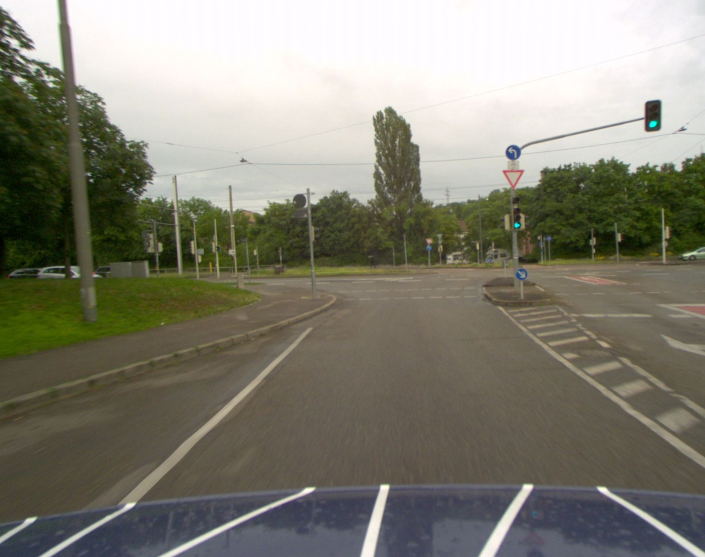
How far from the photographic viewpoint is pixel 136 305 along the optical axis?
12.6 metres

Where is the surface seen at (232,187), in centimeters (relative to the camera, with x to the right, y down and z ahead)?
(-1702, -1305, 6247)

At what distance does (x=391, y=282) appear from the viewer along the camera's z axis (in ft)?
88.8

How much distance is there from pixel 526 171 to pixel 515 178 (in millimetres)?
460

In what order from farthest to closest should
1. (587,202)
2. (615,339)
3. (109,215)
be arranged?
1. (587,202)
2. (109,215)
3. (615,339)

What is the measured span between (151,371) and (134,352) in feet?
6.07

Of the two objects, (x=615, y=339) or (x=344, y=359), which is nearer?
(x=344, y=359)

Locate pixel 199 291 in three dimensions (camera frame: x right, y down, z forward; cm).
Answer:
(-575, 47, 1672)

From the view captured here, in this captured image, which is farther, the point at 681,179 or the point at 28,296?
the point at 681,179

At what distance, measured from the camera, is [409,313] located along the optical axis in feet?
42.1

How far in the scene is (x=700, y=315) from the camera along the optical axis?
10419 mm

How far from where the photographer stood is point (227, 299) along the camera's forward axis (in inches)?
646

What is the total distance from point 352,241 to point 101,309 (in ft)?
157

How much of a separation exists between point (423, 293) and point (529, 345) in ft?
38.2

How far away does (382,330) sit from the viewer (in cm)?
1019

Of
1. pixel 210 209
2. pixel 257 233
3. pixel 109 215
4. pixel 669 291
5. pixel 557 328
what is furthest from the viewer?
pixel 210 209

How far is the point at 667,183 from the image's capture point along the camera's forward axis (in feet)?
164

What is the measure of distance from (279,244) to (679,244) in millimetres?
52939

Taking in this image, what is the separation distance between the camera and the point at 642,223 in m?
50.1

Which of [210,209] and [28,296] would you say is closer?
[28,296]

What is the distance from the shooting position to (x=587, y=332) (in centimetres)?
895

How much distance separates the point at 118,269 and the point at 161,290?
10.8 meters

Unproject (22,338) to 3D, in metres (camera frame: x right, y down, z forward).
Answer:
(-6.49, 1.19, 8.98)
